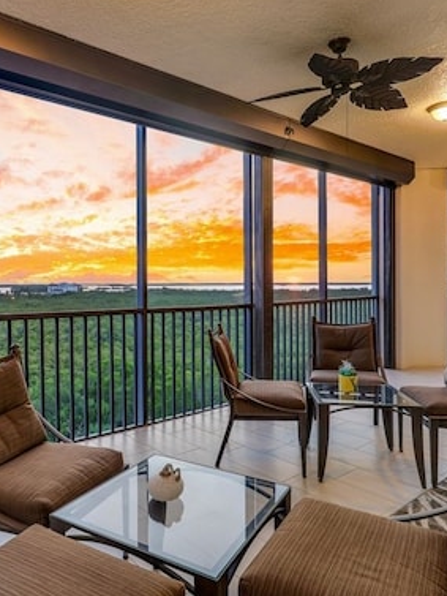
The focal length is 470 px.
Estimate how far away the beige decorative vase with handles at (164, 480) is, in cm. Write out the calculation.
Edges: (166, 463), (166, 503)
Actual size ≈ 15.6 cm
Apparent size = 503 − 463 = 40 px
Depth = focal length × actual size / apparent size = 470 × 15.6 / 40 = 183.3 cm
